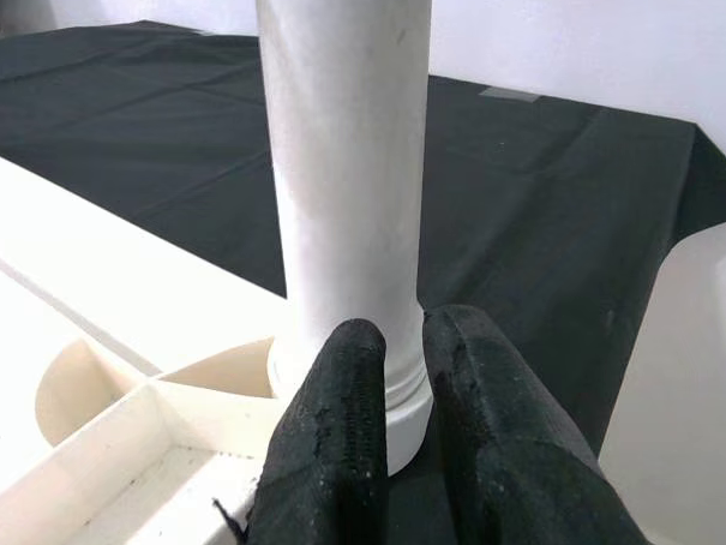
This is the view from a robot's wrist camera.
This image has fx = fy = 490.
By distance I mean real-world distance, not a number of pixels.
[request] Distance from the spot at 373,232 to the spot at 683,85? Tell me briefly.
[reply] 513 mm or so.
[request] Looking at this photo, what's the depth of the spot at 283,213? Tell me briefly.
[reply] 151 mm.
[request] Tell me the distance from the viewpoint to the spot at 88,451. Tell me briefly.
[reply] Roughly 172 mm from the viewpoint.
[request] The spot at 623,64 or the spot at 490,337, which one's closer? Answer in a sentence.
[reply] The spot at 490,337 is the nearer one.
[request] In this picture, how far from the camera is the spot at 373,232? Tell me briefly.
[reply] 145 mm from the camera.
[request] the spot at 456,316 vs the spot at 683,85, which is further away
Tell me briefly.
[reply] The spot at 683,85, I'd say.
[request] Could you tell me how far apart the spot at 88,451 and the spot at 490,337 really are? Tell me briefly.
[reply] About 159 mm, straight-line.
